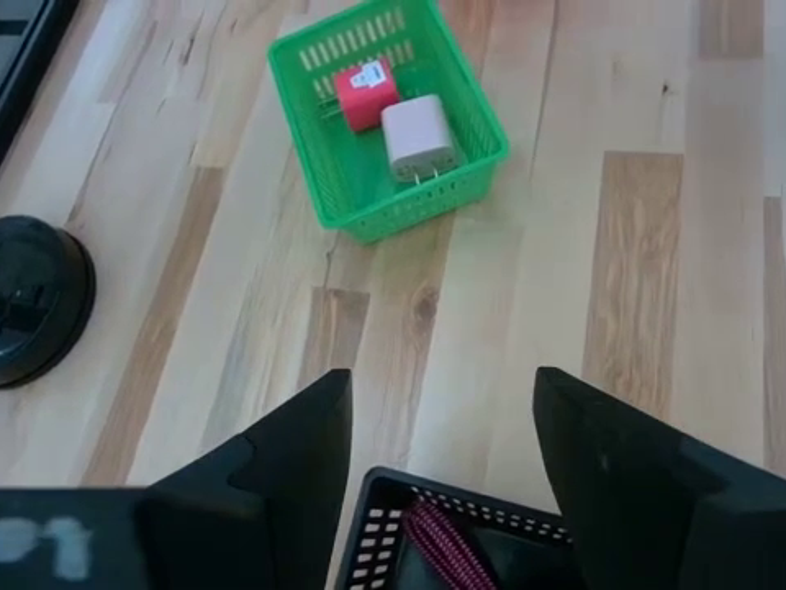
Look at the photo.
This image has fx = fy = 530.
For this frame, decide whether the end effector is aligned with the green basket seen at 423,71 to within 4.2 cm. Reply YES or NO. NO.
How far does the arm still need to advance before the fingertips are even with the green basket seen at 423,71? 32.4 cm.
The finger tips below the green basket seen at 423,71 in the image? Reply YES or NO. YES.
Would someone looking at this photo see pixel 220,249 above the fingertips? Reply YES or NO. YES.
